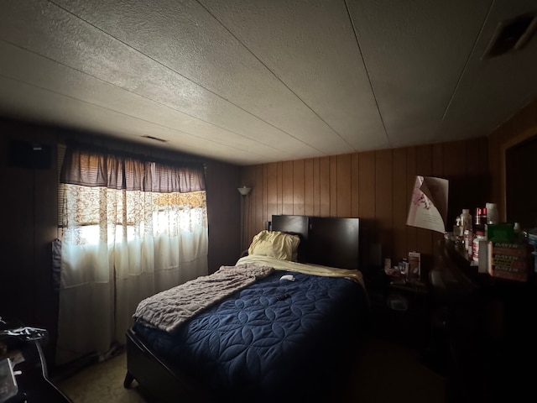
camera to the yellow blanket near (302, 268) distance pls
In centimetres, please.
259.5 cm.
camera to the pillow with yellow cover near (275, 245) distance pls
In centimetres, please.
297.1 cm.
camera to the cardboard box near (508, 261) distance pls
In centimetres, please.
103.3 cm.
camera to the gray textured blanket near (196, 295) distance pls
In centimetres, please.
193.7 cm.
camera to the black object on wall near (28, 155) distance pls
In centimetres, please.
195.5 cm.
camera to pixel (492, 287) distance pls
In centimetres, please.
100.3 cm.
